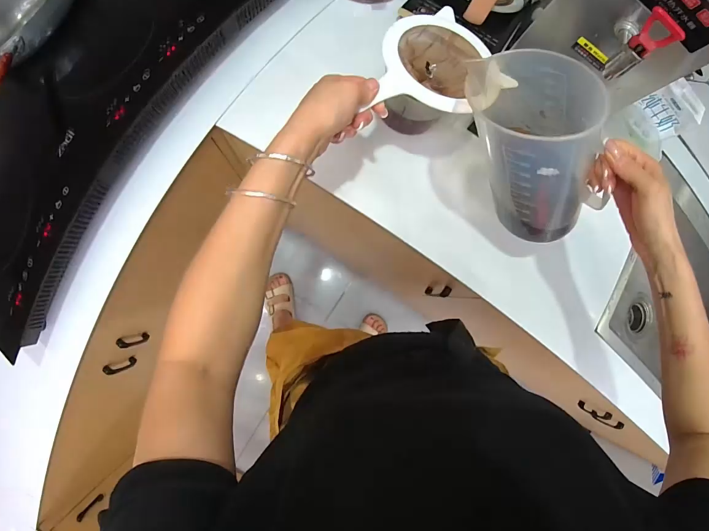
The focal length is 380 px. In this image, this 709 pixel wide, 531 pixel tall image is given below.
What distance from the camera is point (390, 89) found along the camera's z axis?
0.358m

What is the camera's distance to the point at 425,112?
16.76 inches

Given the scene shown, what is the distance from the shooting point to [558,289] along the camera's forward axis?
0.526 metres

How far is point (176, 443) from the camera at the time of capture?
0.197m

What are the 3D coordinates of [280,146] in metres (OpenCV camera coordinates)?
(-0.061, -0.100, 0.298)

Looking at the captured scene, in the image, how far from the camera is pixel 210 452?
0.676ft

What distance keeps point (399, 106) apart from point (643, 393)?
2.142 feet

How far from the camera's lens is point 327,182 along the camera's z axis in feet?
1.655

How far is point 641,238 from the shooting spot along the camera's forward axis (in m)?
0.264

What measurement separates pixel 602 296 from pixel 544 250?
0.146 m

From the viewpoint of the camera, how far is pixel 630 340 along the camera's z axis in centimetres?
74.7

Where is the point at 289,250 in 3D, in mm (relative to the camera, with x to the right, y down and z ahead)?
(-218, -53, 1270)

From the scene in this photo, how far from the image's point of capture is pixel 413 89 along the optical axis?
1.190ft

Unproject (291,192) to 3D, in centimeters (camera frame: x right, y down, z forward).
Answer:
(-5.4, -6.4, 31.8)
